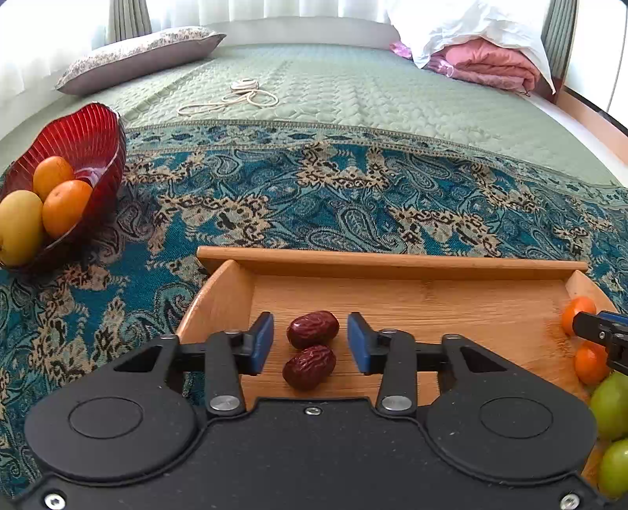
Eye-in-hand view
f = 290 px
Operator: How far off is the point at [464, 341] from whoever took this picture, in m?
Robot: 0.092 meters
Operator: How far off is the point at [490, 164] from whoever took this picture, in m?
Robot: 0.353 meters
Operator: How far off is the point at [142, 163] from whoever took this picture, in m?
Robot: 0.336 meters
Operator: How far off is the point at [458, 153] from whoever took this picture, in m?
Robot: 0.384 meters
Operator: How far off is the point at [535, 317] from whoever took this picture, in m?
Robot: 0.192 meters
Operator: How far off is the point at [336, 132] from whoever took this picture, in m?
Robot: 0.402 meters
